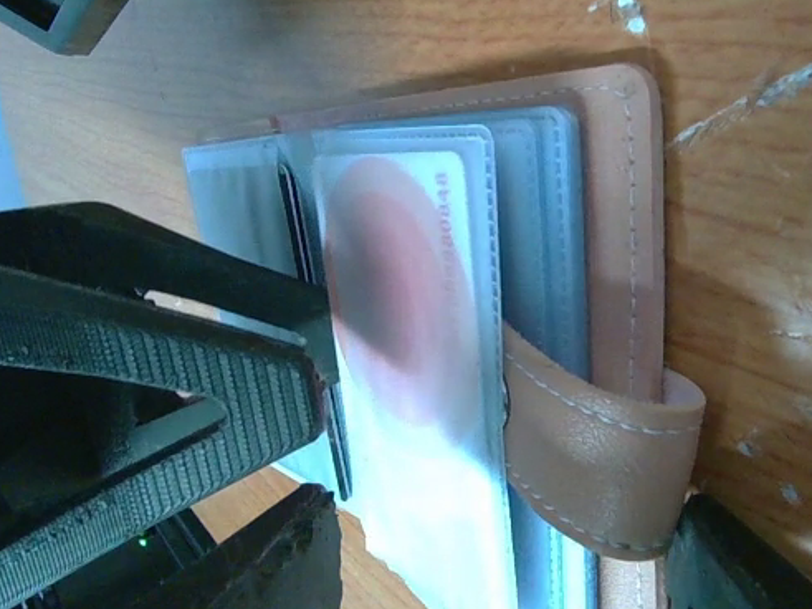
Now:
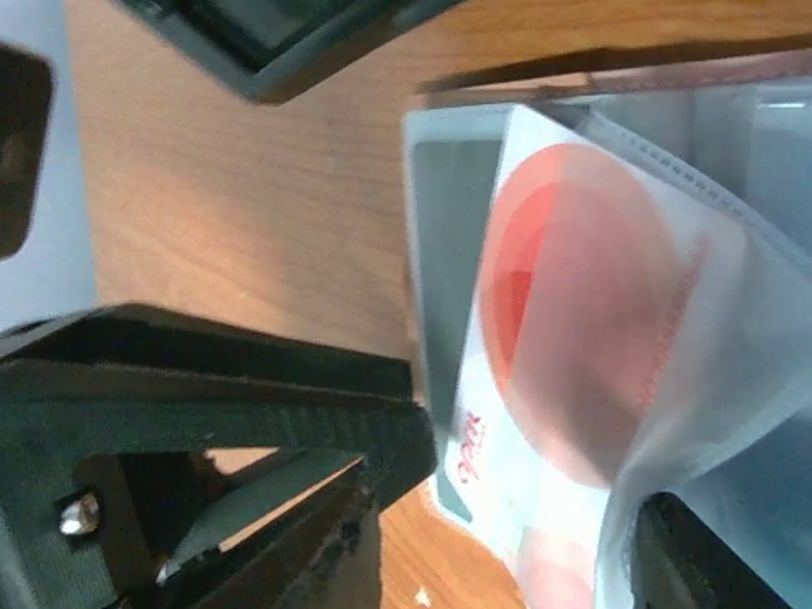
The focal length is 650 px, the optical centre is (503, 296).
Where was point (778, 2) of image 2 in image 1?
out of view
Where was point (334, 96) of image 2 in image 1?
[155, 45]
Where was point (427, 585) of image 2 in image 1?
hidden
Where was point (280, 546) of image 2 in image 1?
on the gripper
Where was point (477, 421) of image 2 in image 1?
hidden
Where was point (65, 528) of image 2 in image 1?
out of view
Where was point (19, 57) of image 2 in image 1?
out of view
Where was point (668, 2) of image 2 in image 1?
out of view
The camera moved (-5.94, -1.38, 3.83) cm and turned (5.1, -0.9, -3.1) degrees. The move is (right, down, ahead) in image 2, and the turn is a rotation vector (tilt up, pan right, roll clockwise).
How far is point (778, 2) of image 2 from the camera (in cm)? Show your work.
Match in image 1: out of view, so can't triangulate
Estimated depth ≈ 8.7 cm
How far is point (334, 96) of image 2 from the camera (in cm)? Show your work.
Match in image 1: (155, 45)
Lens distortion: small
Corrected for the turn = (155, 45) rotated by (-5.1, 0.9, 3.1) degrees = (190, 94)
Parallax in x = 190 - 334 = -144 px
Pixels from centre = 190 - 503 = -313 px
Depth = (focal length × move right - pixels from centre × move ahead) / parallax = (650 × (-5.94) - (-313) × 3.83) / (-144) = (-3861 - (-1198.79)) / (-144) = -2662.21 / (-144) = 18.5 cm
